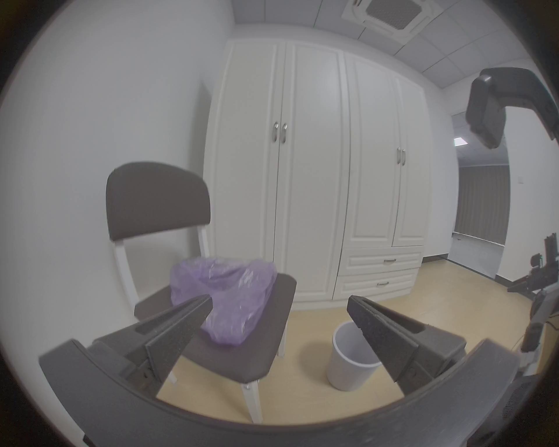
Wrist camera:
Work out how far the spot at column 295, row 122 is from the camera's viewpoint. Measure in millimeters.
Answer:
It's 703 mm away.
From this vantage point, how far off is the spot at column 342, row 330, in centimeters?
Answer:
50.7 cm or so.
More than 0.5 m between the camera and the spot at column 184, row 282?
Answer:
no
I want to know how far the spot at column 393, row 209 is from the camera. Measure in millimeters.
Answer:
I'd estimate 828 mm.
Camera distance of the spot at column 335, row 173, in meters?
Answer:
Maybe 0.765 m.
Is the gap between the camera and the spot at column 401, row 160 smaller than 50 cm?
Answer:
no
